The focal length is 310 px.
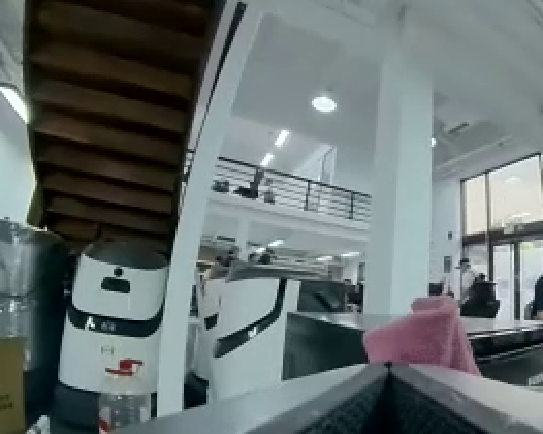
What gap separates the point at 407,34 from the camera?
5.295 ft

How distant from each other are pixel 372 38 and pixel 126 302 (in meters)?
2.136

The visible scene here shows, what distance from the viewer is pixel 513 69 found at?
1.732 meters

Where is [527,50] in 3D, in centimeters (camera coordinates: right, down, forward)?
(169.5, -121.6, 151.8)

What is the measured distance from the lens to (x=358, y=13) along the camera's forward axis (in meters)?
1.534

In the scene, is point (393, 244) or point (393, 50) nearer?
point (393, 244)

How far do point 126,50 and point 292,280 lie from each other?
6.239 ft

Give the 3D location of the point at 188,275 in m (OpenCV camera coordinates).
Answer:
(-0.353, 0.245, 1.367)

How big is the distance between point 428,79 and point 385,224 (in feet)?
3.103

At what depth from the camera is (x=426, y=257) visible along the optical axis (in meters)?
1.369

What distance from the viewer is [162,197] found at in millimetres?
2899

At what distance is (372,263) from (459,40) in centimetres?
168.0

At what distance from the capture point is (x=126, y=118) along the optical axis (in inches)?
92.54

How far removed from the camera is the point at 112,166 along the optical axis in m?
2.685

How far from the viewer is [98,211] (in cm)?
295.9

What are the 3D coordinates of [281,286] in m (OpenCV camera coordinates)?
(0.047, 0.373, 1.702)

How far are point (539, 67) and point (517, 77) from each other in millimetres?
211

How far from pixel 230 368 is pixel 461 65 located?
2.383 m

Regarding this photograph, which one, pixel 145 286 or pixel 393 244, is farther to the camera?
pixel 145 286

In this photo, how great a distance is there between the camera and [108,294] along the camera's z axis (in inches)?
73.66
